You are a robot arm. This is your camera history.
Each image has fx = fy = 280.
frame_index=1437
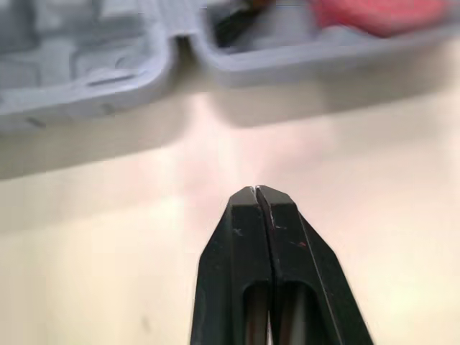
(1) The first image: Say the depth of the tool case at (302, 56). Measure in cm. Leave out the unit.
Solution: 11.0
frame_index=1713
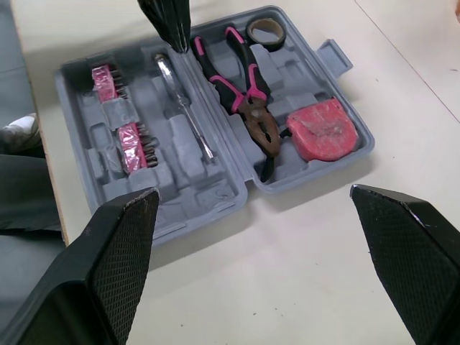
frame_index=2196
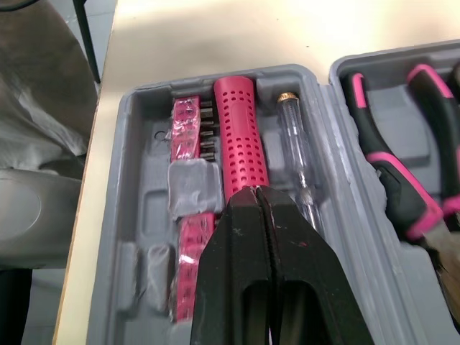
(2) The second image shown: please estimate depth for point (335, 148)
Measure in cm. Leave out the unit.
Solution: 24.5
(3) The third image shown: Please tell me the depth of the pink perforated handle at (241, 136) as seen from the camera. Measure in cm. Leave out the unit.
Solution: 15.4
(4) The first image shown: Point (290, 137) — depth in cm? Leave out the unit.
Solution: 11.6
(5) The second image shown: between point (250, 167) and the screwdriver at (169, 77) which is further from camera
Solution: screwdriver at (169, 77)
